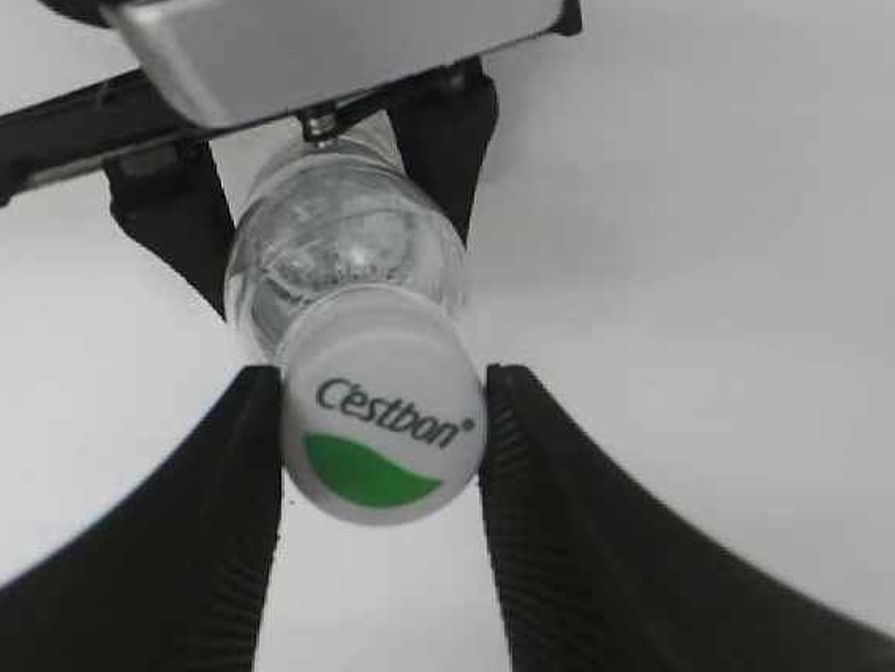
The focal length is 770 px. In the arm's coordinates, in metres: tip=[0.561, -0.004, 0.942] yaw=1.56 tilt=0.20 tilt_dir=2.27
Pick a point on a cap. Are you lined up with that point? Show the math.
Cap: pixel (383, 427)
Going straight down, the gripper lands at: (385, 426)
Error right in the image ≈ -0.002 m
Error up in the image ≈ 0.005 m
Image right, in the arm's axes = (cos(yaw), sin(yaw)) = (cos(1.56), sin(1.56)) = (0.011, 1.000)
Image up, in the arm's axes = (-sin(yaw), cos(yaw)) = (-1.000, 0.011)
Move = error right × image right + error up × image up = -0.002 × (0.011, 1.000) + 0.005 × (-1.000, 0.011) = (-0.005, -0.002) m
New position = tip + move = (0.561, -0.004) + (-0.005, -0.002) = (0.556, -0.006) m
Distance to move = √((-0.005)² + (-0.002)²) = 0.005 m
Lined up (within 0.02 m)? 0.005 < 0.02, so yes
